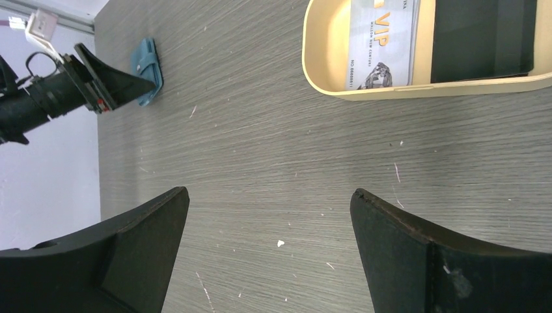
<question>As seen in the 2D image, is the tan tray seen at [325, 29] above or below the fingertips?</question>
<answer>above</answer>
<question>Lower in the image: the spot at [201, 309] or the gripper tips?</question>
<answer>the spot at [201, 309]</answer>
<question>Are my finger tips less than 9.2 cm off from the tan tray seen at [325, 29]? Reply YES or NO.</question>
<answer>NO</answer>
